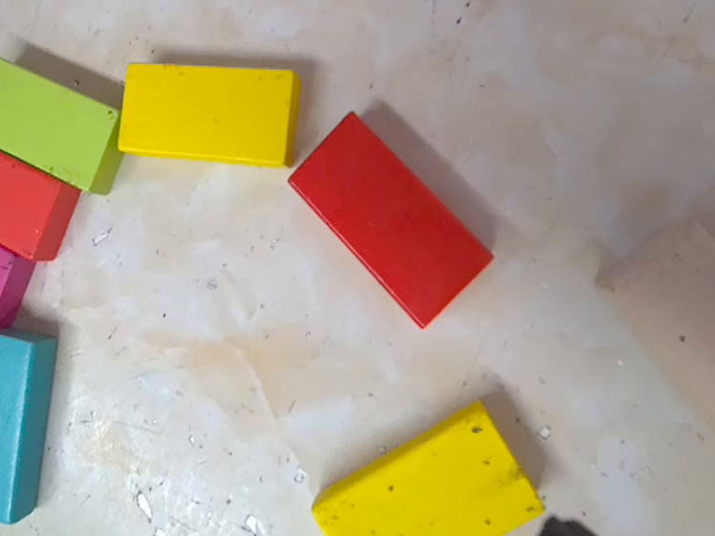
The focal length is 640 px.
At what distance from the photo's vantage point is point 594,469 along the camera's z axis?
0.218m

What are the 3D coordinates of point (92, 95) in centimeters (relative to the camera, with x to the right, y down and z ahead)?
(-10.2, -6.2, 22.9)

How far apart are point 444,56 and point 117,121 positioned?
0.114 meters

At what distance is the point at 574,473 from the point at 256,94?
148 millimetres

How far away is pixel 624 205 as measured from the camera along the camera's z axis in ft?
0.707

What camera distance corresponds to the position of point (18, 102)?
8.53 inches

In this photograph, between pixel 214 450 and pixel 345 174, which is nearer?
pixel 345 174

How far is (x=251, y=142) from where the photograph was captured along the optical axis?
0.686 ft

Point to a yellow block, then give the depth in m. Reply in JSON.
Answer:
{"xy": [428, 504], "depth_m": 0.207}

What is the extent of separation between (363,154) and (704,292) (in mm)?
100

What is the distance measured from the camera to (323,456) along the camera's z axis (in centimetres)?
22.5

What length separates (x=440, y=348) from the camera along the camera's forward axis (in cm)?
22.1

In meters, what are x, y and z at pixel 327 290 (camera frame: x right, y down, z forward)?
(-0.012, 0.006, 0.223)

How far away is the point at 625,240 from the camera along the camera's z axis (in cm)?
21.6

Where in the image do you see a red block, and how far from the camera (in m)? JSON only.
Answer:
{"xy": [390, 218], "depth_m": 0.206}

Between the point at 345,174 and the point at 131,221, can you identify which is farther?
the point at 131,221

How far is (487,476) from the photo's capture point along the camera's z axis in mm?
205

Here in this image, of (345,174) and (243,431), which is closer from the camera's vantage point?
(345,174)

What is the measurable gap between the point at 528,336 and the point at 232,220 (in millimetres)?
103
